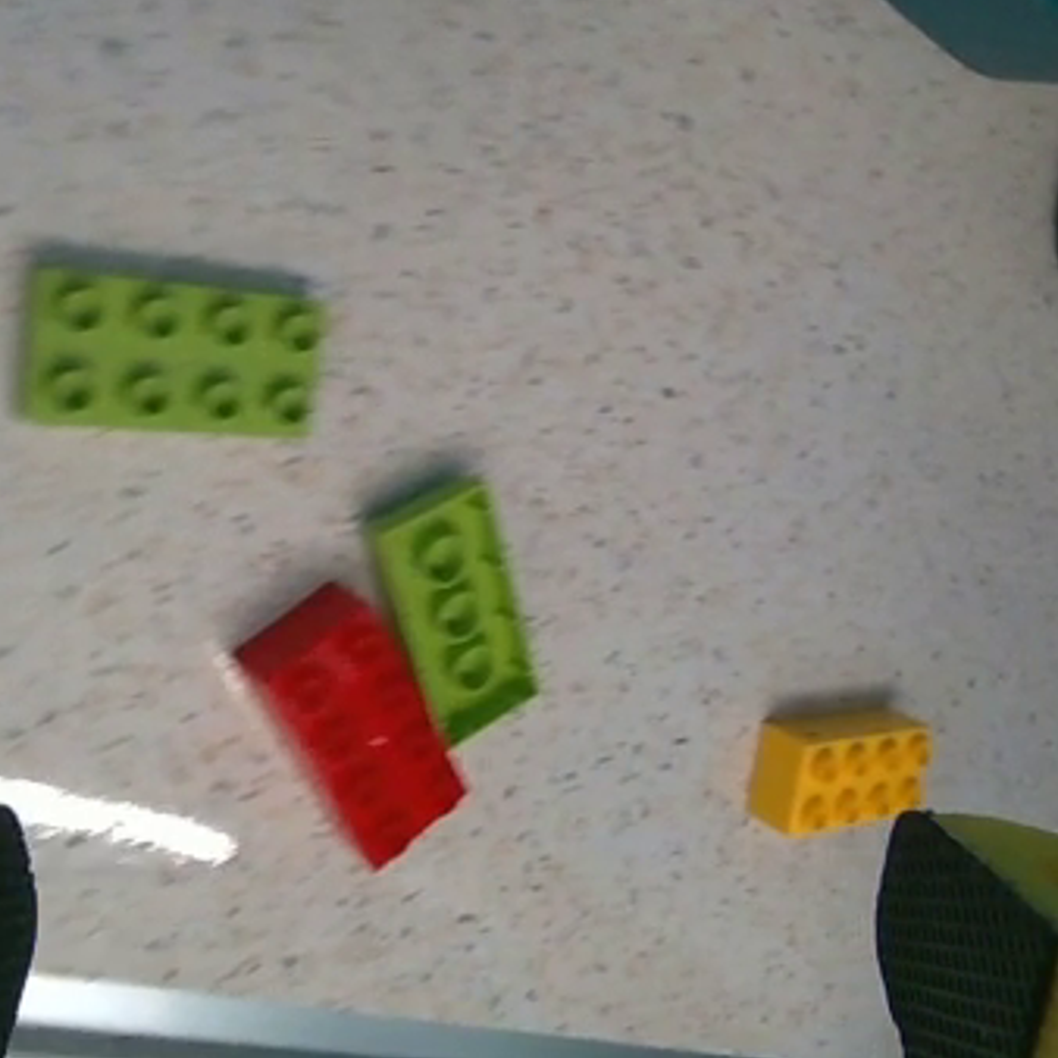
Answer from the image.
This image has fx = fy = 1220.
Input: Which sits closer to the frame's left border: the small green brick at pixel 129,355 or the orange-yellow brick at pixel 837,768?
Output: the small green brick
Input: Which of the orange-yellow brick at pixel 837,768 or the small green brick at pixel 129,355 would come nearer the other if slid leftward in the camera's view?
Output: the orange-yellow brick
